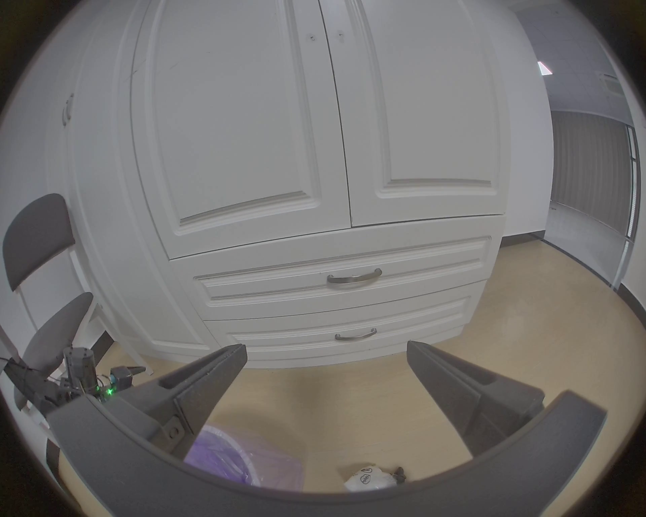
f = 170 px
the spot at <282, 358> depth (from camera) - 47.6 centimeters
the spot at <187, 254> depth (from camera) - 30.8 centimeters
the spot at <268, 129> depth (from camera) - 22.5 centimeters
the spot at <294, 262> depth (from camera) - 32.5 centimeters
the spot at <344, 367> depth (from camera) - 50.6 centimeters
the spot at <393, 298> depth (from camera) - 37.8 centimeters
